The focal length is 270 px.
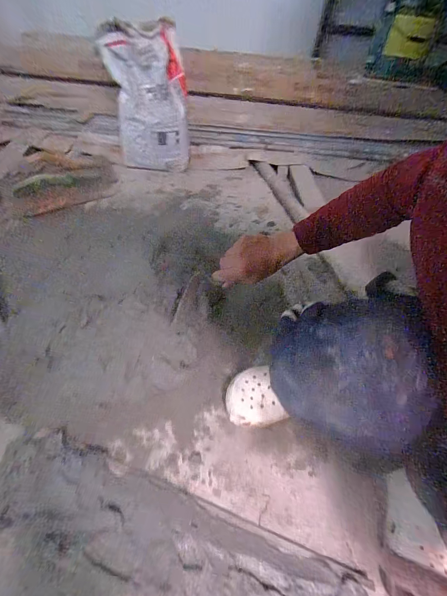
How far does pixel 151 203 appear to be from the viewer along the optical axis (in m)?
0.926

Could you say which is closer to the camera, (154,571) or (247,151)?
(154,571)

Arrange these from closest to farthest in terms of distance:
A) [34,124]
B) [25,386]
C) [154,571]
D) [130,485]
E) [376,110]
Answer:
[154,571], [130,485], [25,386], [34,124], [376,110]

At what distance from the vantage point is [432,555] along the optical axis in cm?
41.2

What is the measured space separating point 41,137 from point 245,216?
32.87 inches

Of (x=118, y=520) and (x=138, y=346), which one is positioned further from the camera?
(x=138, y=346)

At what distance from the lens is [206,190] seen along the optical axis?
3.371 feet

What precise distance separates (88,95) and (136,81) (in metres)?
0.461

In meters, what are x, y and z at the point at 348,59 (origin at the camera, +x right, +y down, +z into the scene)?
(0.547, -1.042, 1.196)

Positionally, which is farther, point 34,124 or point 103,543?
point 34,124

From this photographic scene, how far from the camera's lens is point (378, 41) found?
1.198 meters

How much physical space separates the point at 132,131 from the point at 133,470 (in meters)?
1.014

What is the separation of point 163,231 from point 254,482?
664 millimetres

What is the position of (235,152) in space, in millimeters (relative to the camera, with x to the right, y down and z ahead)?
(52, -612, 1151)

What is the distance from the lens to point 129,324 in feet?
1.908

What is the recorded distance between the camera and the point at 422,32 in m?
0.991

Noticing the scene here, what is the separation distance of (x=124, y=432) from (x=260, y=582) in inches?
12.11

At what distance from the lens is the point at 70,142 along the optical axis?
1.073m

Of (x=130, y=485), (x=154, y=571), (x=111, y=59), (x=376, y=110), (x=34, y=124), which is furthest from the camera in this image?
(x=376, y=110)

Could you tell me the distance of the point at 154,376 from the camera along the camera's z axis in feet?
1.818

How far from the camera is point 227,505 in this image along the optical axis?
0.458m

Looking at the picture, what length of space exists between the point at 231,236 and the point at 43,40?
1125 mm

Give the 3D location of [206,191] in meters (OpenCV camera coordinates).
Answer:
(-0.062, -0.394, 1.015)
